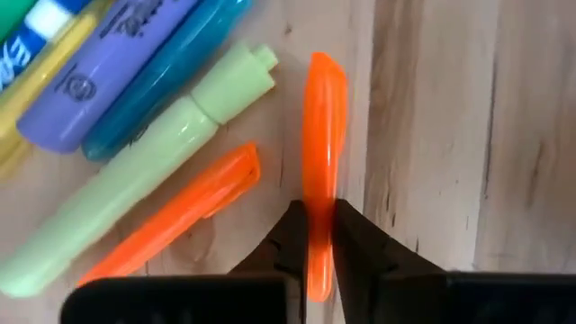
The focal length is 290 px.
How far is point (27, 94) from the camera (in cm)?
8.9
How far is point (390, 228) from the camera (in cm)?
9.4
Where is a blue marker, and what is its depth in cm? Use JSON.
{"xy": [50, 14], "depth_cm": 8.6}
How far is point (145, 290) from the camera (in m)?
0.035
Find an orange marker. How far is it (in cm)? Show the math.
Location: (327, 95)
Opposite edges: (315, 301), (327, 56)
Size in the image = sqrt((327 - 315)^2 + (301 - 56)^2) = 245 px
True size: about 7.9 cm
Depth = focal length * true size / size in the image = 290 * 7.9 / 245 = 9.4 cm
